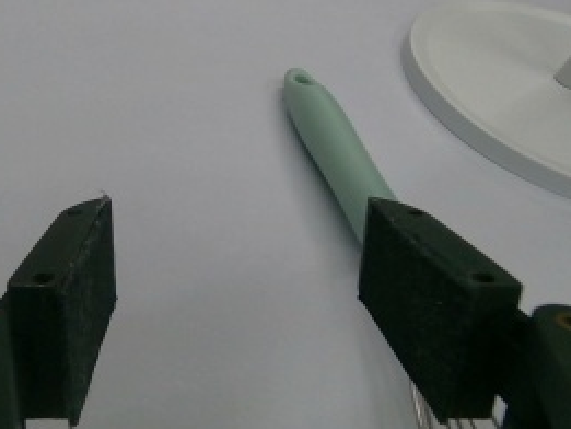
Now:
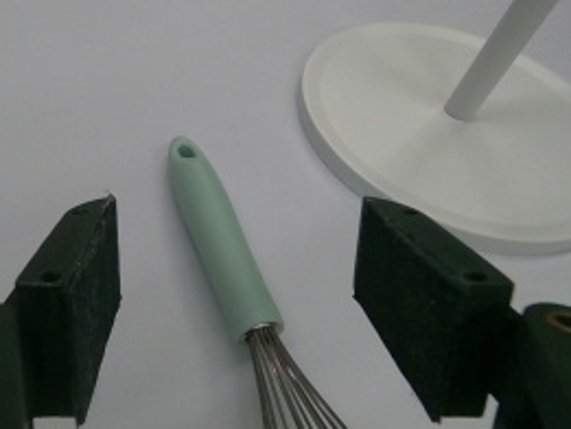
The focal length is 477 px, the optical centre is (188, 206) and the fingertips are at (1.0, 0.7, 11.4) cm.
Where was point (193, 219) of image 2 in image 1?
[314, 135]
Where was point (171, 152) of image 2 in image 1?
[287, 81]
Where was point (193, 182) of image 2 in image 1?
[312, 103]
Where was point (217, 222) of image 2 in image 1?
[340, 136]
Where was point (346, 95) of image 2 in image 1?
[454, 56]
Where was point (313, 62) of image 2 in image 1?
[420, 26]
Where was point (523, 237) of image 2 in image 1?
out of view
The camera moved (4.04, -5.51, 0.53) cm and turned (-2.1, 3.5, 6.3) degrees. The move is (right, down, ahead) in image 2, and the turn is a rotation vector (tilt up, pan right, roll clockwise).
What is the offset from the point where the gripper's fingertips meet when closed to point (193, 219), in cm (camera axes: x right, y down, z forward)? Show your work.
Same point in image 1: (314, 135)
Lens distortion: small
Corrected for the turn = (314, 135) rotated by (2.1, -3.5, -6.3) degrees = (275, 106)
Shift in y = 106 − 219 = -113 px
Pixels from centre = 106 − 206 = -100 px
Depth = (focal length × move down − pixels from centre × move ahead) / shift = (477 × (-5.51) − (-100) × 0.53) / (-113) = (-2628.27 − (-53)) / (-113) = -2575.27 / (-113) = 22.8 cm
Right of the camera = (x − centre x) × depth / focal length = (193 − 188) × 22.8 / 477 = 0.2 cm
Down from the camera = (y − centre y) × depth / focal length = (219 − 206) × 22.8 / 477 = 0.6 cm
Offset = (right, down, depth) − fingertips = (0.2, 0.6, 22.8) − (1.0, 0.7, 11.4) = (-0.8, -0.1, 11.4) cm
Would the fingertips close on that exact spot? no
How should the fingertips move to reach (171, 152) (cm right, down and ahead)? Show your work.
Same point in image 1: (287, 81)
Lens distortion: small
Corrected for the turn = (287, 81) rotated by (2.1, -3.5, -6.3) degrees = (243, 55)
Shift in y = 55 − 152 = -97 px
Pixels from centre = 55 − 206 = -151 px
Depth = (focal length × move down − pixels from centre × move ahead) / shift = (477 × (-5.51) − (-151) × 0.53) / (-97) = (-2628.27 − (-80.03)) / (-97) = -2548.24 / (-97) = 26.3 cm
Right of the camera = (x − centre x) × depth / focal length = (171 − 188) × 26.3 / 477 = -0.9 cm
Down from the camera = (y − centre y) × depth / focal length = (152 − 206) × 26.3 / 477 = -3.0 cm
Offset = (right, down, depth) − fingertips = (-0.9, -3.0, 26.3) − (1.0, 0.7, 11.4) = (-1.9, -3.7, 14.9) cm
Would the fingertips close on that exact spot? no
